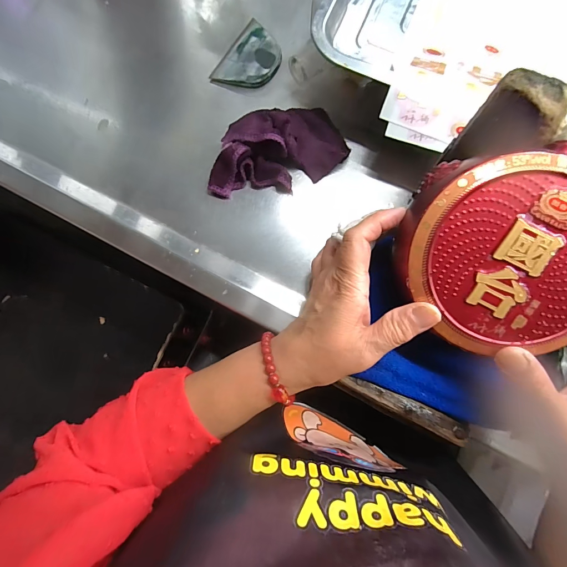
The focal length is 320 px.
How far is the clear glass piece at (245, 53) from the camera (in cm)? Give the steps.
Opposite edges: (257, 21), (211, 82)
True span ≈ 8.5 cm
Span in pixels = sqrt((257 - 211)^2 + (82 - 21)^2) = 76 px
Distance = focal length * true span / span in pixels = 320 * 8.5 / 76 = 35.8 cm
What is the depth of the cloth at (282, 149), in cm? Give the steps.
Opposite edges: (213, 164), (350, 152)
True span ≈ 13.8 cm
Span in pixels = sqrt((350 - 213)^2 + (164 - 152)^2) = 138 px
Distance = focal length * true span / span in pixels = 320 * 13.8 / 138 = 32.0 cm
